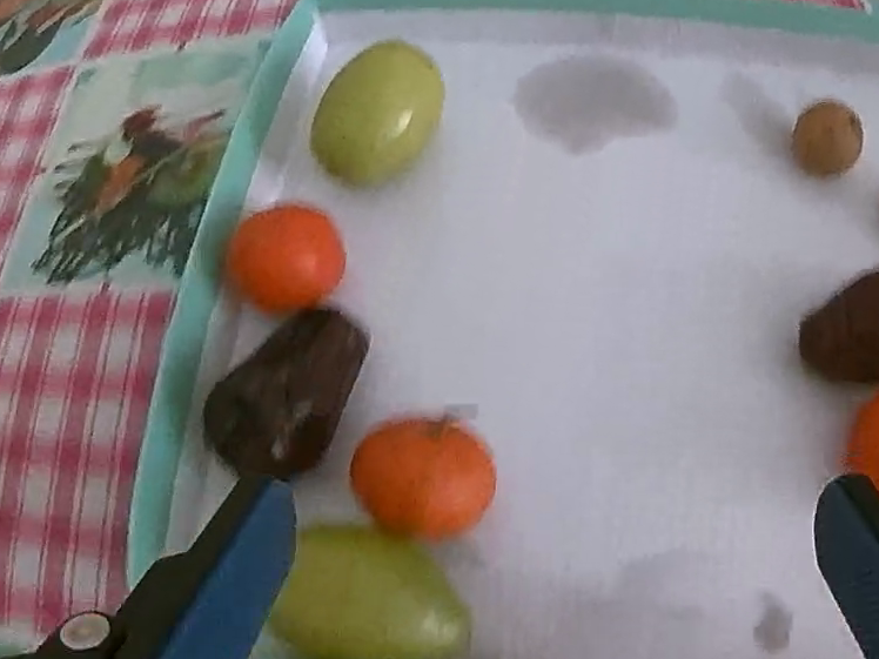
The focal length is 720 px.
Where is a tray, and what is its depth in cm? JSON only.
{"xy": [602, 256], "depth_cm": 23.3}
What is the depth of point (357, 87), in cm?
22.3
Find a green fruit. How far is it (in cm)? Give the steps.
Pixel: (380, 107)
Opposite edges: (334, 175), (422, 52)
Span in the image = sqrt((422 - 334)^2 + (175 - 52)^2) = 151 px
Actual span: about 5.0 cm
Depth = focal length * actual span / span in the image = 720 * 5.0 / 151 = 23.8 cm
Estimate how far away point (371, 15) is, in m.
0.268
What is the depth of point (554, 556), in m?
0.190
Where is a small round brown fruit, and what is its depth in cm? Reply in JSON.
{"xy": [824, 139], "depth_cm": 23.5}
